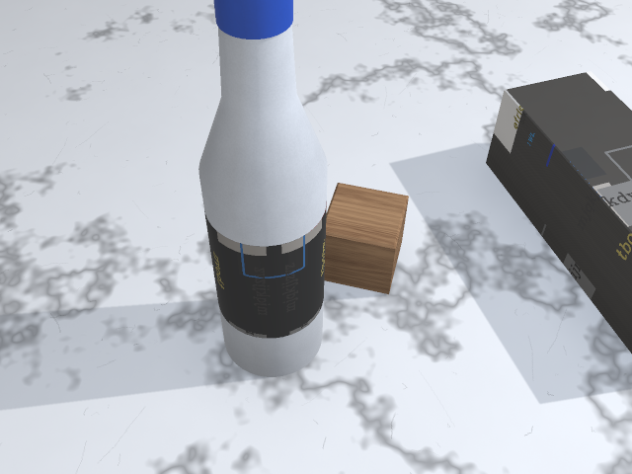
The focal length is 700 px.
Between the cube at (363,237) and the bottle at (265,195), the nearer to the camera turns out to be the bottle.
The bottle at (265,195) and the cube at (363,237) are 129 mm apart.
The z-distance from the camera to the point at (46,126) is 562 mm.
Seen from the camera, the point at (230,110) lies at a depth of 290 mm.
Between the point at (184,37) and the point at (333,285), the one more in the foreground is the point at (333,285).
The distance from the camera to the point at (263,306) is 359 mm.
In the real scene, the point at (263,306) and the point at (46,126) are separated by 303 mm, point to point.
